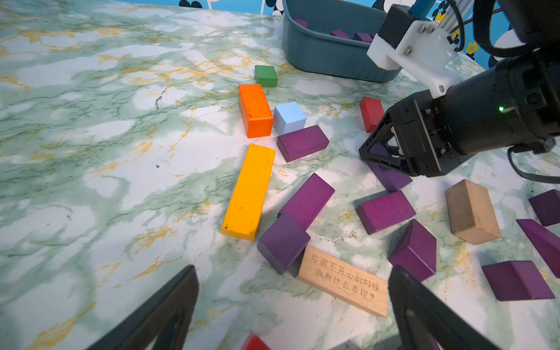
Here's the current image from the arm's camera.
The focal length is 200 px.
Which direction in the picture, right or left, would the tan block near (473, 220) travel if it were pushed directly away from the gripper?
right
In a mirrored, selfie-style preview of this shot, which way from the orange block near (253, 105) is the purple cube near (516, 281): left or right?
left
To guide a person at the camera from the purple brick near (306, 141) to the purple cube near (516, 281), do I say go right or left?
right
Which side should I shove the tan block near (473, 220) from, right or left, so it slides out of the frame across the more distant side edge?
right
